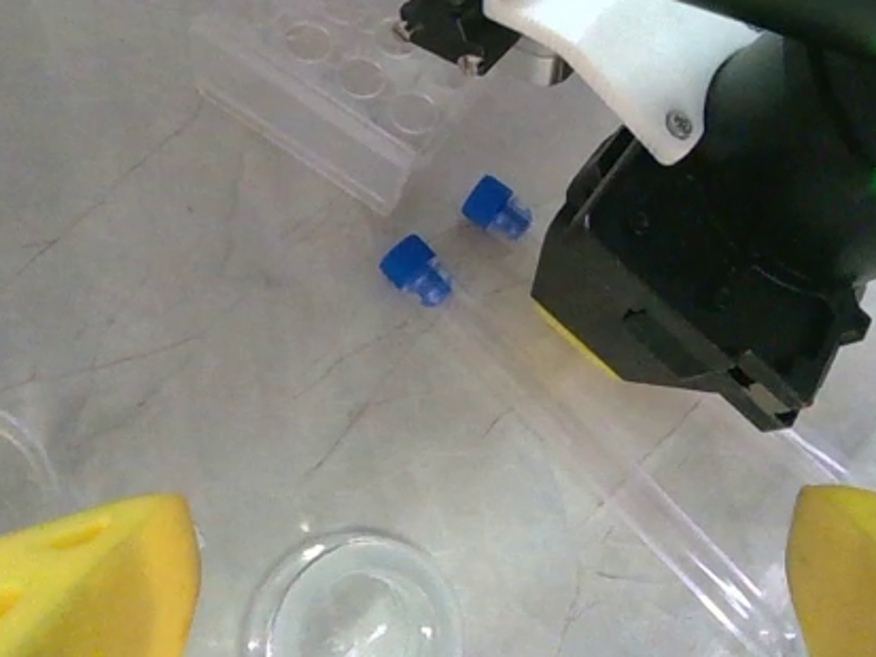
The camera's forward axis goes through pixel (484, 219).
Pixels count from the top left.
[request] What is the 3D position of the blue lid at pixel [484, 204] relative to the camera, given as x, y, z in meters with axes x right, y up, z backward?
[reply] 0.000, 0.005, -0.262
